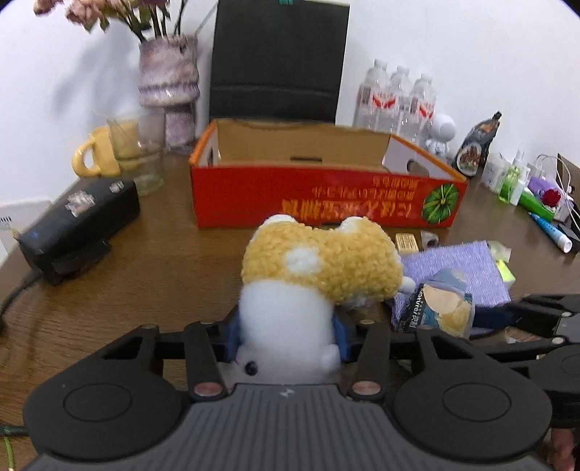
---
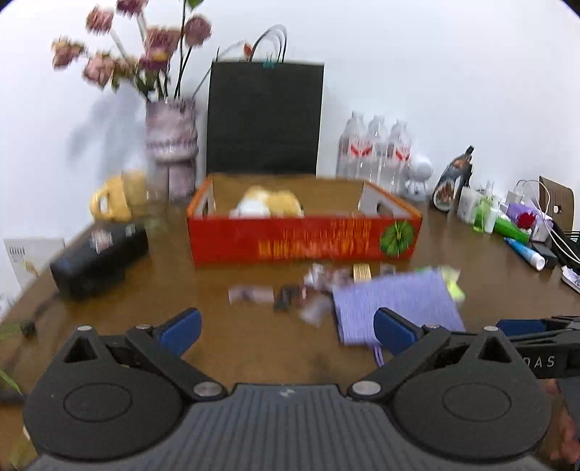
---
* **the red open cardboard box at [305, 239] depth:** 0.35 metres
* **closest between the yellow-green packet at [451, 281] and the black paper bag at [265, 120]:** The yellow-green packet
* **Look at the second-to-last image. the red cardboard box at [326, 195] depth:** 0.27 metres
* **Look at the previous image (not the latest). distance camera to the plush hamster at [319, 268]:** 0.14 metres
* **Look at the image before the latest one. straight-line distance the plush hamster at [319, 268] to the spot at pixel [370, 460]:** 0.10 metres
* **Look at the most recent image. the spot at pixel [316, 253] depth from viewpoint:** 0.37 metres
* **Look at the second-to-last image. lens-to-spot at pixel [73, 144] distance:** 0.54 metres
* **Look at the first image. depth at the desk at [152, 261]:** 0.23 metres
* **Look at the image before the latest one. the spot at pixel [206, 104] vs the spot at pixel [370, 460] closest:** The spot at pixel [370, 460]
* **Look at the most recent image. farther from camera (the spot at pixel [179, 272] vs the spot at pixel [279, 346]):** The spot at pixel [179, 272]
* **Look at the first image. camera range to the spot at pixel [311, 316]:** 0.12 metres
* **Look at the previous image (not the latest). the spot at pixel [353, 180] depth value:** 0.26 metres
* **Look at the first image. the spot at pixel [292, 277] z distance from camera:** 0.13 metres
